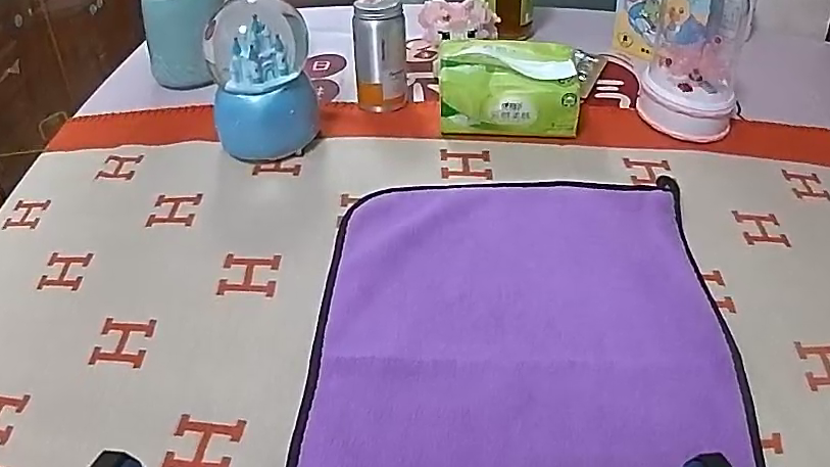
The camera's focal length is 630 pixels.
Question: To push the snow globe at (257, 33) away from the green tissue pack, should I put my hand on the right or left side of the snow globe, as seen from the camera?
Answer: Right

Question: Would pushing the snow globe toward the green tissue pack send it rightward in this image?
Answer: Yes

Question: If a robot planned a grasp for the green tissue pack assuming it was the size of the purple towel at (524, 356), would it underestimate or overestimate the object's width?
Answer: Overestimate

